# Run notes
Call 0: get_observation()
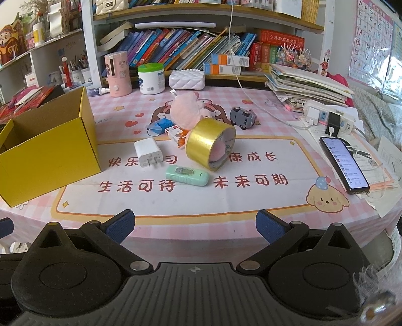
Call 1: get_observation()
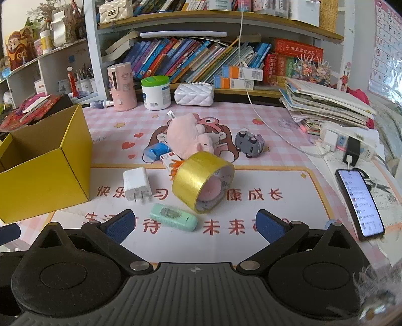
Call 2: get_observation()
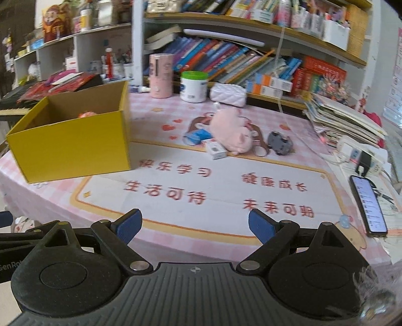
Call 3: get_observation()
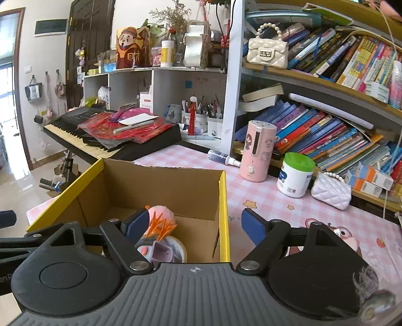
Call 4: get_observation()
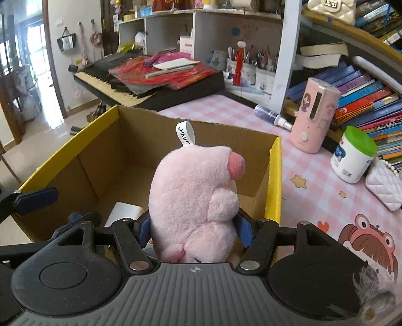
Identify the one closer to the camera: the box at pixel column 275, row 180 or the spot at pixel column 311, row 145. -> The box at pixel column 275, row 180.
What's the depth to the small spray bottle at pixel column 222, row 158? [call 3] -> Approximately 0.600 m.
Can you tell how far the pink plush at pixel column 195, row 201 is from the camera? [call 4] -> Approximately 0.109 m.
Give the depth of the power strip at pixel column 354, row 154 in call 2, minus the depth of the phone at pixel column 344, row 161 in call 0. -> 0.089 m.
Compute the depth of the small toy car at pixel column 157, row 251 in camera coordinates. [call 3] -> Approximately 0.249 m.
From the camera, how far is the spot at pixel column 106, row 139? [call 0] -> Approximately 0.404 m.
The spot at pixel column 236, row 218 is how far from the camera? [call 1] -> Approximately 0.271 m.
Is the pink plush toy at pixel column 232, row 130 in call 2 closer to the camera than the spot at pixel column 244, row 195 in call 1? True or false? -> False.
